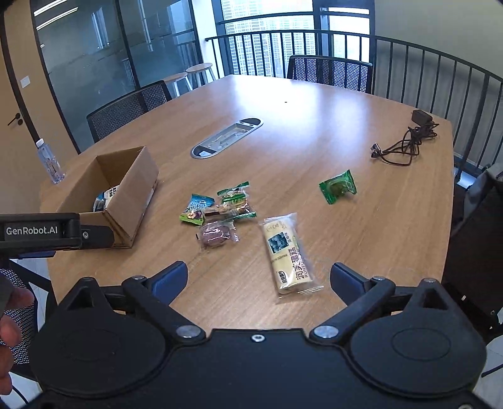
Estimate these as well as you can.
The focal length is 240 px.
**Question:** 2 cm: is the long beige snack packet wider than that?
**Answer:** Yes

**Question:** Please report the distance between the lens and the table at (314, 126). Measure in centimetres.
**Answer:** That's 61.7 cm.

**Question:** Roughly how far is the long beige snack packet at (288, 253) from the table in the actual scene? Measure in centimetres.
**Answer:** Close to 43.9 cm.

